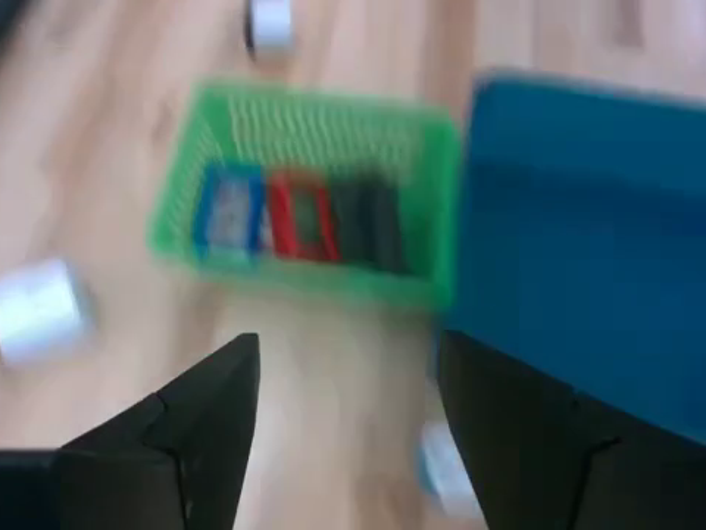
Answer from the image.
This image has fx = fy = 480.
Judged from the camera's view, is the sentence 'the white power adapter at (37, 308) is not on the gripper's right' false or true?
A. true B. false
A
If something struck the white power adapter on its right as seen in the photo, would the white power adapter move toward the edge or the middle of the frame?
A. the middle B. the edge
B
